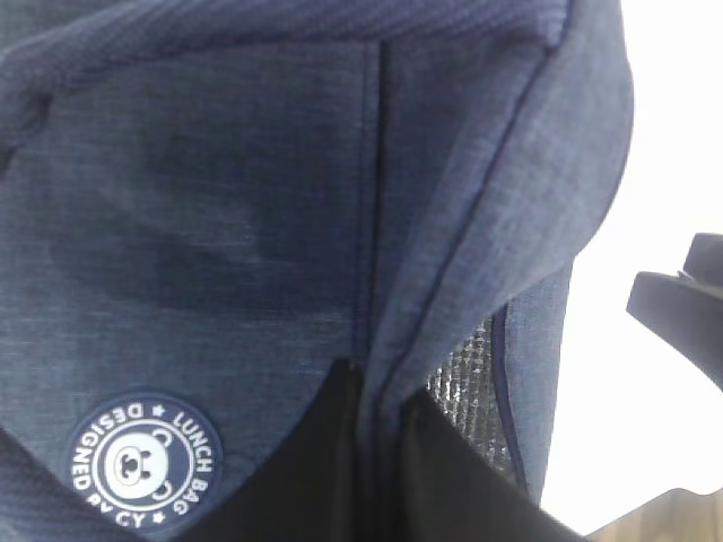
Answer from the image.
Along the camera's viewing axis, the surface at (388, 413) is 9.3 cm out.
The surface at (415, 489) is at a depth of 7.2 cm.
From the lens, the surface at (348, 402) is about 9.6 cm away.
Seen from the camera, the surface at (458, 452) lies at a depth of 8.1 cm.
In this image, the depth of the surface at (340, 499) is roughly 7.0 cm.
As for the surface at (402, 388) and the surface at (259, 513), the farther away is the surface at (402, 388).
